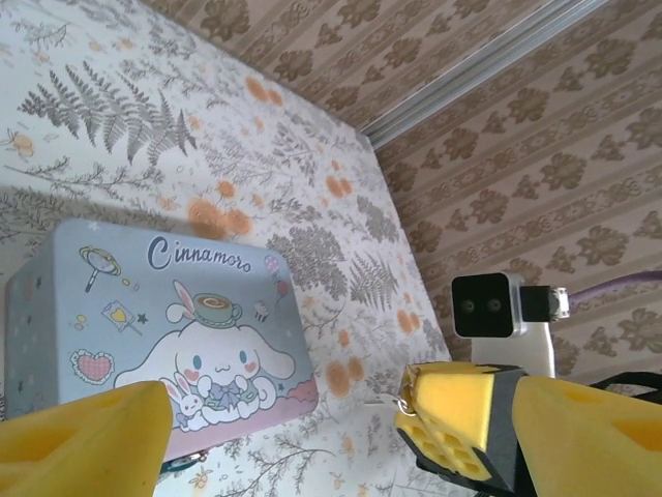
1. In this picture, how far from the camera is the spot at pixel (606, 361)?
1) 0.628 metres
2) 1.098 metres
1) 0.628 metres
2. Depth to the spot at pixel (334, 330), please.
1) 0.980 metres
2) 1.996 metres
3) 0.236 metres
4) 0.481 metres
4) 0.481 metres
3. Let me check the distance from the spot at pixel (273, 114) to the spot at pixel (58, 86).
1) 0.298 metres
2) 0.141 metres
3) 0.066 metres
1) 0.298 metres
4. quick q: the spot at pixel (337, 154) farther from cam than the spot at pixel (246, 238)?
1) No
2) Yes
2) Yes
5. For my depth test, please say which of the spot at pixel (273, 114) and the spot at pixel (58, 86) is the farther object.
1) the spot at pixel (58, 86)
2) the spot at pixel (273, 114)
2) the spot at pixel (273, 114)
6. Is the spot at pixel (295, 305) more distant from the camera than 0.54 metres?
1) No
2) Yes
1) No
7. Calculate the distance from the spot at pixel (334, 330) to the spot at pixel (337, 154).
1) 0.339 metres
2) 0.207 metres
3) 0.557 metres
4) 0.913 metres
1) 0.339 metres
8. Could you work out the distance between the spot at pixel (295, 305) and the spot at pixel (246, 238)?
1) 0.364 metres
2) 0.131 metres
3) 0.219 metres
2) 0.131 metres
